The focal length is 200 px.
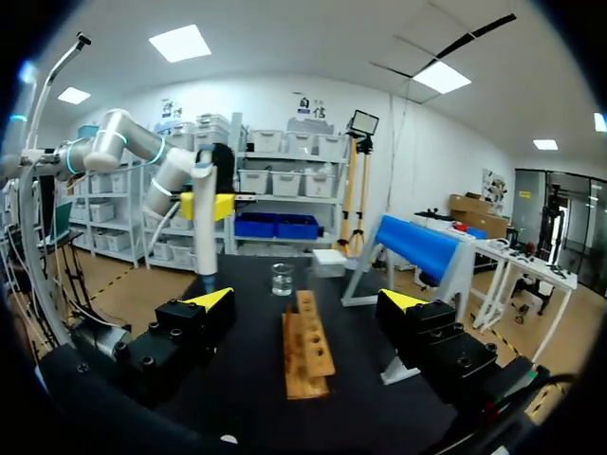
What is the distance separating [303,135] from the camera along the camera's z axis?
187.7 centimetres

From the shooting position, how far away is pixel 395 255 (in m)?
2.835

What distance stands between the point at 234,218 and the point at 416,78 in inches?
109.85

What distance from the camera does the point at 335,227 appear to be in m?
2.466

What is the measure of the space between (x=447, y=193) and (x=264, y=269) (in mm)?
3355

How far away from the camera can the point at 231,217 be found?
75.36 inches

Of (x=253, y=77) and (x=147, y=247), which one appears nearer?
(x=147, y=247)

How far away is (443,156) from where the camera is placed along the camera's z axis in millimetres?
2680

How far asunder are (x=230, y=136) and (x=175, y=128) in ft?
2.327

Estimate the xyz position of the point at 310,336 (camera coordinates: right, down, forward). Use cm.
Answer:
(0.5, 19.2, 29.3)

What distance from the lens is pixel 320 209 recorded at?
258.1 centimetres

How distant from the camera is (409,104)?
2456mm

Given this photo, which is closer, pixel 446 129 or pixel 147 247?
pixel 147 247

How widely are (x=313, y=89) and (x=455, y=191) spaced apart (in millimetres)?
2903

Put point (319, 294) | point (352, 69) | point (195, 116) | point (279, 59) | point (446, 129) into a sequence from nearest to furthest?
1. point (319, 294)
2. point (279, 59)
3. point (352, 69)
4. point (195, 116)
5. point (446, 129)

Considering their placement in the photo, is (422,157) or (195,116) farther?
(422,157)

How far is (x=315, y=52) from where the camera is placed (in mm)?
1658

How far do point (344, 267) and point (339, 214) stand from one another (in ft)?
5.859

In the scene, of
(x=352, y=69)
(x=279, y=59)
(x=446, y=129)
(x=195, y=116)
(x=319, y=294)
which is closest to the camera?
(x=319, y=294)

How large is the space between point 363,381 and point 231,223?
1.892 meters

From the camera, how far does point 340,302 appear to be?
54.6 centimetres

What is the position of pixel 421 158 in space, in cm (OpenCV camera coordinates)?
(176.5, -96.8, 263.5)

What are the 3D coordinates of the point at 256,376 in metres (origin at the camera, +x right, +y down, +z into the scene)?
(-0.091, 0.279, 0.270)
